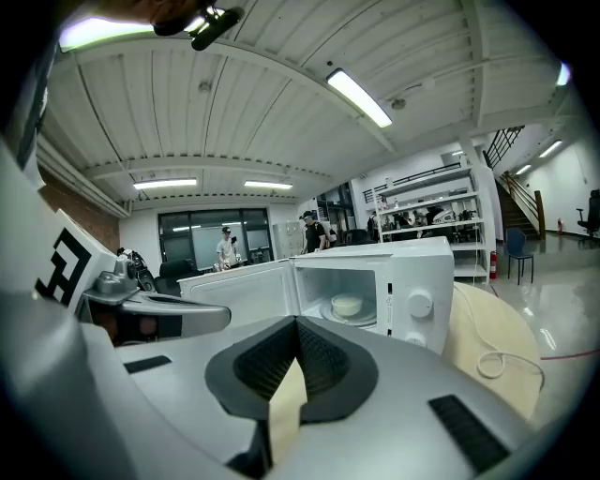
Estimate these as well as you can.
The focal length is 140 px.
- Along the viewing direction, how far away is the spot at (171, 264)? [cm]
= 126.1
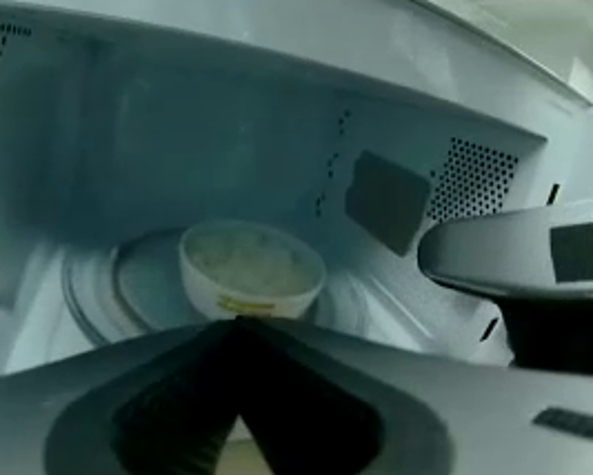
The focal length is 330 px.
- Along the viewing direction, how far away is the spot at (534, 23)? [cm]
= 374.5
